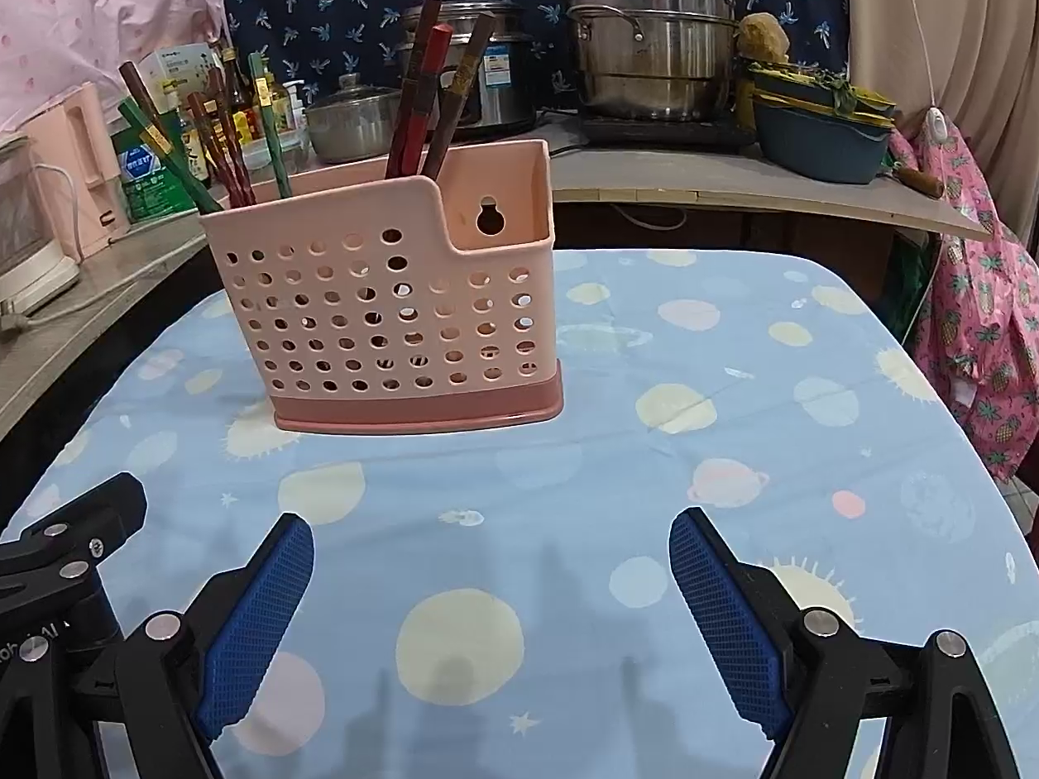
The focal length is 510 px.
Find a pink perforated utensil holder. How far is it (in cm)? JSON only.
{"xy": [386, 304], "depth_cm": 25.3}
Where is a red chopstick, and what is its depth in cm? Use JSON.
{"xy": [428, 92], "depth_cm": 18.1}
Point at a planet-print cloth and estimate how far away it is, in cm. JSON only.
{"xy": [491, 708], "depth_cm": 16.7}
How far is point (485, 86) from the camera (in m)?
0.764
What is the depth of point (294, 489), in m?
0.268
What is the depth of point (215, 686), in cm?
6.2
